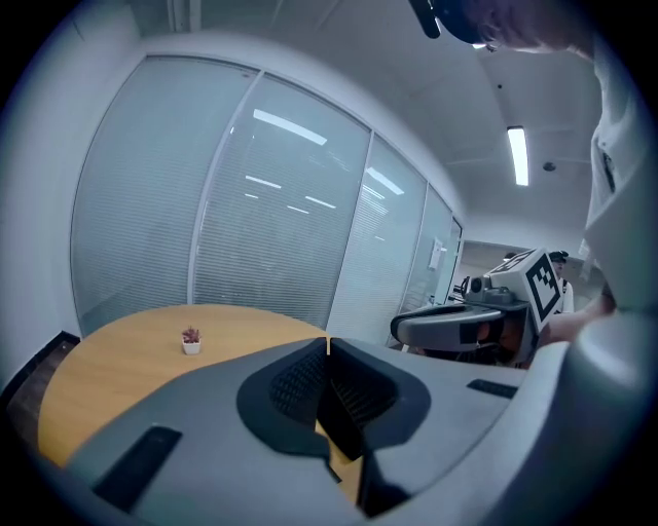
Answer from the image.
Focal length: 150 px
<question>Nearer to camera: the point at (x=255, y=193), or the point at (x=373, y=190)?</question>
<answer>That would be the point at (x=255, y=193).</answer>
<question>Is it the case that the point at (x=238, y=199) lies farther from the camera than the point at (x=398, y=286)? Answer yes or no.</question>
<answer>no</answer>
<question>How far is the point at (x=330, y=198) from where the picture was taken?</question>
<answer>Roughly 1.20 m from the viewpoint.</answer>
